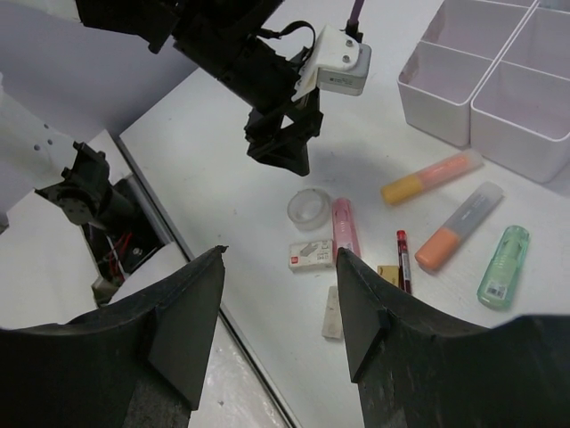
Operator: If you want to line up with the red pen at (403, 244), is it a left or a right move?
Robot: right
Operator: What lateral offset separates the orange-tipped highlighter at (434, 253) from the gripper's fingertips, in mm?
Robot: right by 147
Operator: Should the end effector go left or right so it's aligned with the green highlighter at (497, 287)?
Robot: right
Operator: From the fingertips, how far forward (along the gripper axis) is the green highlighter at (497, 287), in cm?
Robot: 7.0
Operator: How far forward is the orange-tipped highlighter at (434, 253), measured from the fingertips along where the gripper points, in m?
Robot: 0.112
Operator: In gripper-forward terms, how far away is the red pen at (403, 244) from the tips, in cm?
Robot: 13.5
